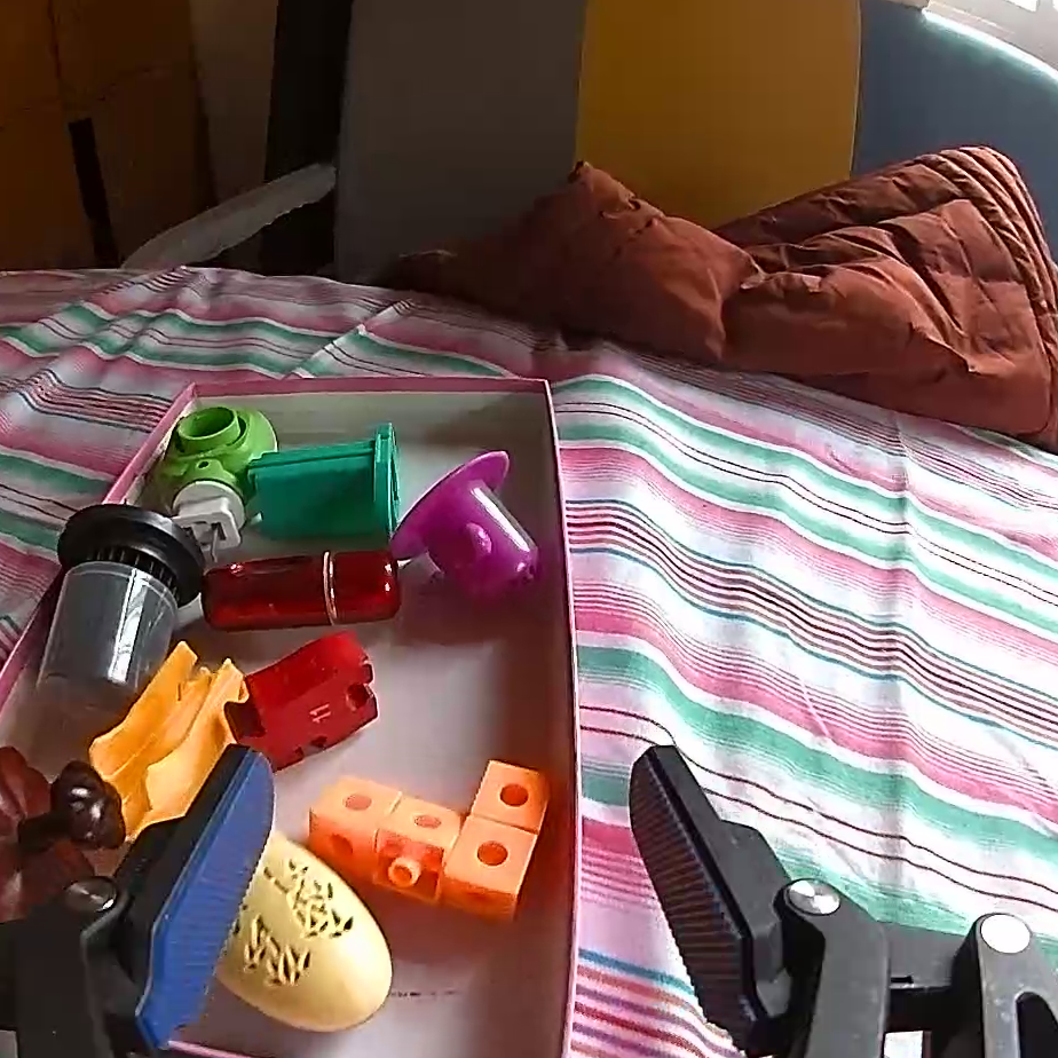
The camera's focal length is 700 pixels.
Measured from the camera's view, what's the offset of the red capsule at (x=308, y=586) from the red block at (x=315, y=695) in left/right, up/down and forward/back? Left 0.9 cm, then up 3.1 cm, then forward 3.7 cm
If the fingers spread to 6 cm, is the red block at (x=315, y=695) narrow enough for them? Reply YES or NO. YES
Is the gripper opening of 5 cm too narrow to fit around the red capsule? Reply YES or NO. NO
